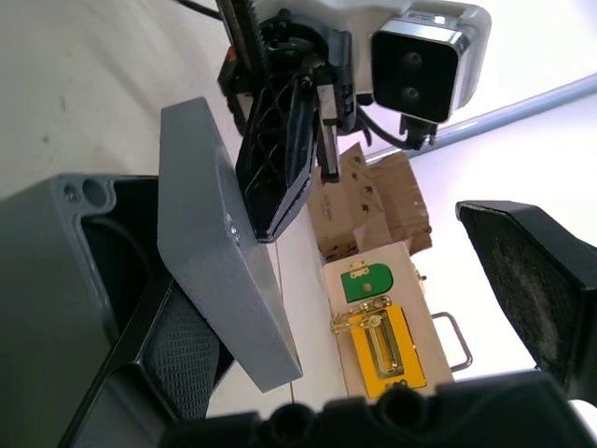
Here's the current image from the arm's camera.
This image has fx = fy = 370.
The deeper grey plastic box at [47, 280] is at a depth of eight centimetres.
Between point [299, 143] and point [176, 312], the one that comes first in depth is point [176, 312].
Relative to the camera, point [429, 91] sits at a depth of sixteen centimetres.
Seen from the camera, of point [421, 307] and point [48, 149] the further one is point [421, 307].
Measured from the camera, point [508, 158] is eighty-four centimetres away.
A string stretched from point [421, 307] to the deeper grey plastic box at [47, 280] would measure forty-six centimetres.
The camera is separated from point [204, 414] by seven centimetres.
